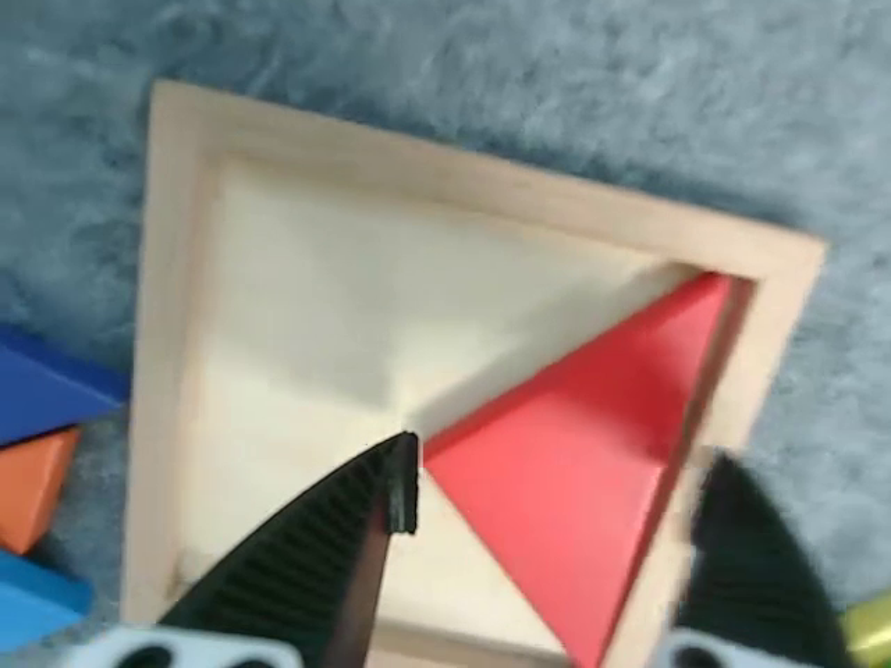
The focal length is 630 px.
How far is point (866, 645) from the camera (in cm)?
13.9
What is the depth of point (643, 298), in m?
0.121
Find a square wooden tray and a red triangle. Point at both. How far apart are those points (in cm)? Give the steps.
Square wooden tray: pixel (460, 173), depth ≈ 11.0 cm
Red triangle: pixel (592, 446), depth ≈ 12.6 cm
Difference in the image plane ≈ 5.7 cm
Depth difference = 12.6 − 11.0 = 1.6 cm
Straight-line distance = √(difference in the image plane² + depth difference²) = √(5.7² + 1.6²) = 5.9 cm
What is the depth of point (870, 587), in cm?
14.2
